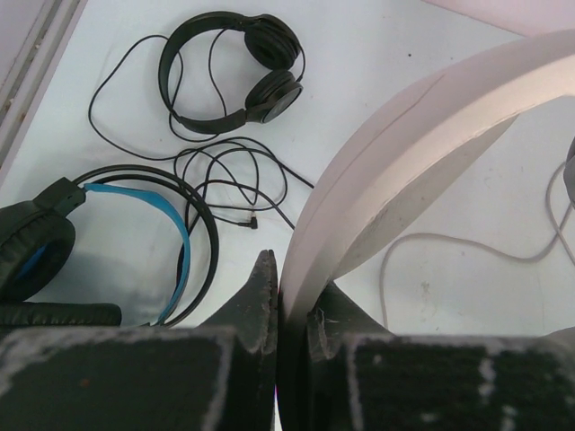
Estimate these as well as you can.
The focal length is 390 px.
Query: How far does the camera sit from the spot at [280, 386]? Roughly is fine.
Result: 9 cm
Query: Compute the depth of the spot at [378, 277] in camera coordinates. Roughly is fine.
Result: 47 cm
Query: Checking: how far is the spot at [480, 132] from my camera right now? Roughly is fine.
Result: 7 cm
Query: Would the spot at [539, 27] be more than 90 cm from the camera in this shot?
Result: No
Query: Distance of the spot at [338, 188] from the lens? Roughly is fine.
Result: 9 cm
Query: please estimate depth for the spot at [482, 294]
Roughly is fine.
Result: 48 cm
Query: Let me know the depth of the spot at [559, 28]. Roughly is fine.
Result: 58 cm
